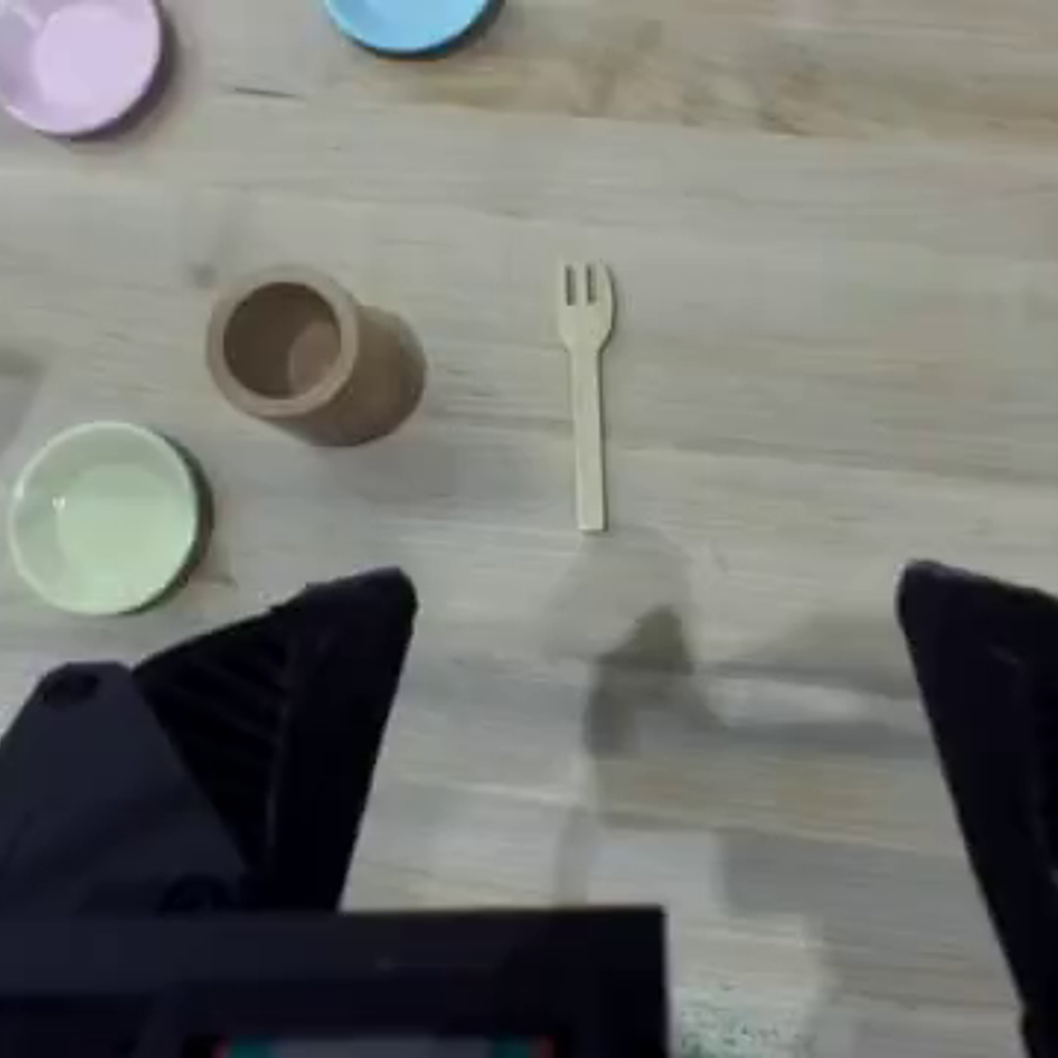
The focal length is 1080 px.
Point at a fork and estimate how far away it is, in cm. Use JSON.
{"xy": [586, 283], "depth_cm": 44.2}
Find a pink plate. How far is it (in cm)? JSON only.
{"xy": [77, 48], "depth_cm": 46.6}
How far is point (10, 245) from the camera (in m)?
0.462
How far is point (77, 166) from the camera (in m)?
0.465
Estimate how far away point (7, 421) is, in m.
0.453
